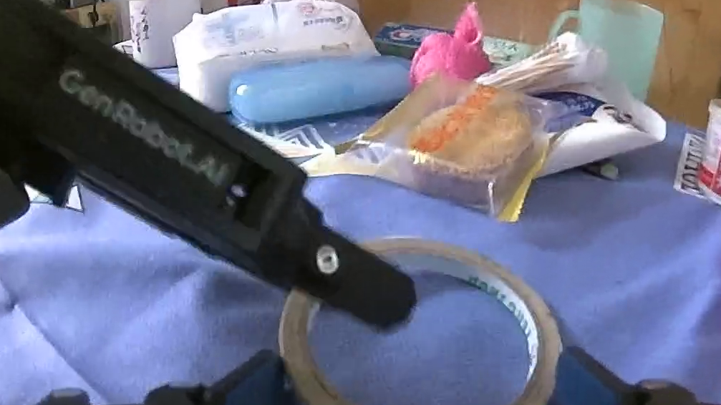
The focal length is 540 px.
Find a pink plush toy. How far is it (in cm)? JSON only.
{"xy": [451, 53], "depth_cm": 33.5}
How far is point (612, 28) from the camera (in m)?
0.421
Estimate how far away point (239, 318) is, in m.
0.175
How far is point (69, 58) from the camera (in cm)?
7.2
